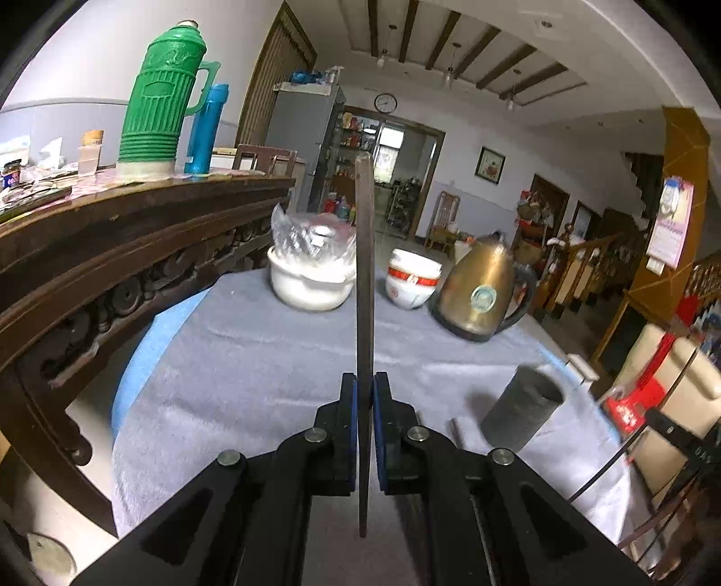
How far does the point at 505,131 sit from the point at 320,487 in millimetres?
5287

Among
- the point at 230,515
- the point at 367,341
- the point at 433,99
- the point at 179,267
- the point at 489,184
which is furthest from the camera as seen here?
the point at 489,184

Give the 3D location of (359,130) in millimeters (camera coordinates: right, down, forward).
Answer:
(3, -2953, 3905)

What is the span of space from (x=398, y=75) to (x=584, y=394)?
4667 mm

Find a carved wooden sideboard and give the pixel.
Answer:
(113, 253)

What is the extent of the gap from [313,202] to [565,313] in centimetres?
322.9

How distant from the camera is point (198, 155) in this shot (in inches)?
18.37

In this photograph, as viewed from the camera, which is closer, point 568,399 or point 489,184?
point 568,399

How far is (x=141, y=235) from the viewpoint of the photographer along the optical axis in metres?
0.277

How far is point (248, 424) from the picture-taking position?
0.254 m

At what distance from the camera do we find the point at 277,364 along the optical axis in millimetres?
351

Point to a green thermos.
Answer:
[158, 95]

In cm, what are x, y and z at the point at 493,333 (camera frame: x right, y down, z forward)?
(30.2, 5.5, 57.2)

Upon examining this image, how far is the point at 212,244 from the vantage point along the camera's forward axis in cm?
49.1

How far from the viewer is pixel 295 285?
1.511 ft

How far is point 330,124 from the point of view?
2429 millimetres

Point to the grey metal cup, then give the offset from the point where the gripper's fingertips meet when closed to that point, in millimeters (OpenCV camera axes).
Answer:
(523, 413), offset (193, 87, 137)

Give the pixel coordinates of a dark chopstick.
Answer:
[364,271]

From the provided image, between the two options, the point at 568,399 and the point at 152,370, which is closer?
the point at 152,370

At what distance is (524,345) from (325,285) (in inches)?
20.24

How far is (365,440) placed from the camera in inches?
4.18
